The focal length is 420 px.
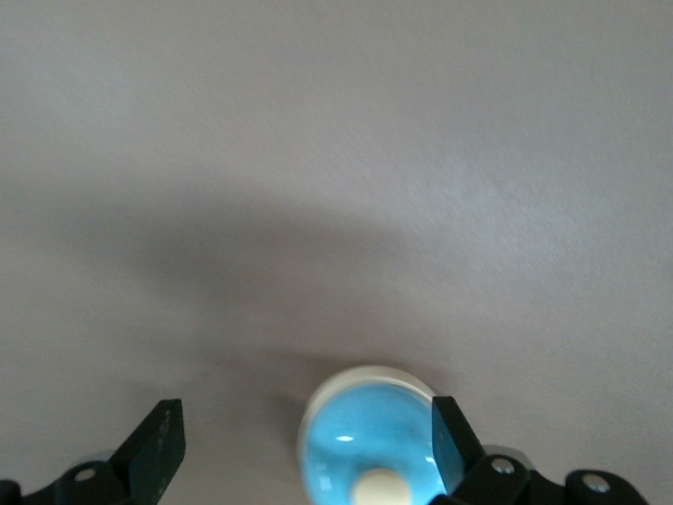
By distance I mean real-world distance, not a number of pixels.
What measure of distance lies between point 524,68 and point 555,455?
0.154m

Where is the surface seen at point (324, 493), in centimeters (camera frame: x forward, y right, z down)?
(15.3, -0.4, 8.8)

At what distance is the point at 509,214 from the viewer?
164 millimetres

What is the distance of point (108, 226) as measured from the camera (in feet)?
0.569

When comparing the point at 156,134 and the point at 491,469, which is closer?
the point at 491,469

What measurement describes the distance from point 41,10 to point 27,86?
31 millimetres

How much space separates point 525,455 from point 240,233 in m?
0.146

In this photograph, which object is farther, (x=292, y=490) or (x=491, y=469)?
(x=292, y=490)

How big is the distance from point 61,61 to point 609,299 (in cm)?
23.9

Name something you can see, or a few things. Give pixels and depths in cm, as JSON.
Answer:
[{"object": "bell", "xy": [368, 446], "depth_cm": 15.0}]

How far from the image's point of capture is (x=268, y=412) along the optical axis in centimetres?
17.4

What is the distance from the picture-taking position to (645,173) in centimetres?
16.0

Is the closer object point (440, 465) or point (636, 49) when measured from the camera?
point (440, 465)

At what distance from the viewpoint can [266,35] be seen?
165 mm

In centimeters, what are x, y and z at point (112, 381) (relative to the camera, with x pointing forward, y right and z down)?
(17.7, -9.5, 5.5)

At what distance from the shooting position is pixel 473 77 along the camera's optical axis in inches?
6.36

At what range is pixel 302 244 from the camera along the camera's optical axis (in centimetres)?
16.9

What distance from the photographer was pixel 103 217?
0.173m
